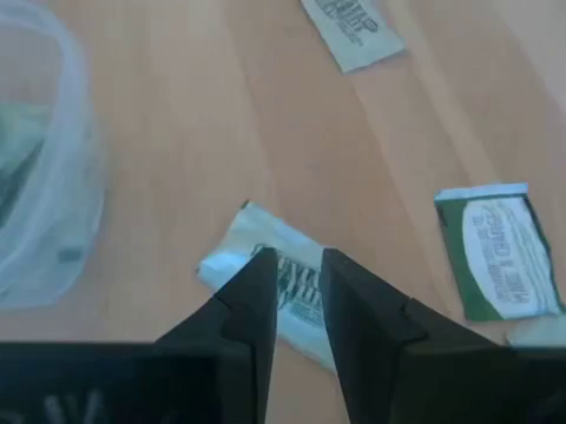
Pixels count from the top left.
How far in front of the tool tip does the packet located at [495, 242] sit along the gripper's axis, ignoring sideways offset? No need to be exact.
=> 0.04 m
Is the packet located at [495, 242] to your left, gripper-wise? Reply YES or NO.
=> NO
